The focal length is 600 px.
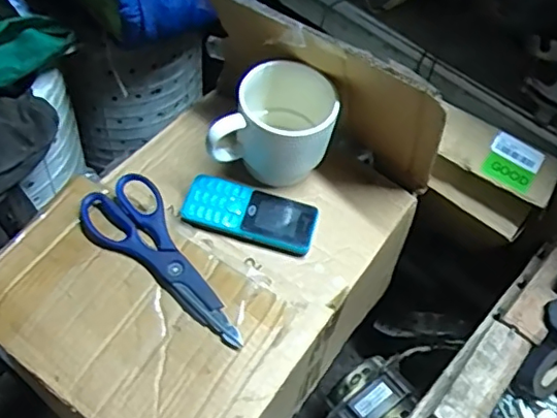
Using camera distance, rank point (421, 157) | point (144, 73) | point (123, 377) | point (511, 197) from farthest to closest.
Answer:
point (144, 73), point (511, 197), point (421, 157), point (123, 377)

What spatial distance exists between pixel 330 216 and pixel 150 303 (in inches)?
7.85

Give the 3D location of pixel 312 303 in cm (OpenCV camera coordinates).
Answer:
(3.1, 8.7, 54.8)

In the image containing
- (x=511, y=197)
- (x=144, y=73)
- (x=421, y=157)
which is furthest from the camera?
(x=144, y=73)

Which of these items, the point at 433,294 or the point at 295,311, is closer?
the point at 295,311

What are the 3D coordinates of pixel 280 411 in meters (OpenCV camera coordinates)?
(0.001, 0.220, 0.647)

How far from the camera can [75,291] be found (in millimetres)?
533

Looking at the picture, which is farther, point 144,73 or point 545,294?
point 144,73

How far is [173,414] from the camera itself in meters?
0.48

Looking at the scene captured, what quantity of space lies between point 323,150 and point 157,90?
376 millimetres

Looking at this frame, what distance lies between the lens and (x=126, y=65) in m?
0.78

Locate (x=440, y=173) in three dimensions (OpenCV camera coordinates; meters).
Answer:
(0.173, -0.037, 0.648)

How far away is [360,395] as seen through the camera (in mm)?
770

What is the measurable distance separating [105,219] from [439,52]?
41.8 centimetres

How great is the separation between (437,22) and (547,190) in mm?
226

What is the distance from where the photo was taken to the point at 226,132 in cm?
54.2

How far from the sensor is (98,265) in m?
0.54

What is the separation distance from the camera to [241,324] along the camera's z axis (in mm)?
505

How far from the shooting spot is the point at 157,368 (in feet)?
1.64

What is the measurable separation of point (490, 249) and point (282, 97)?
17.35 inches

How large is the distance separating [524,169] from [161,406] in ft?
1.41

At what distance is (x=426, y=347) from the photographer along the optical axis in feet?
2.77
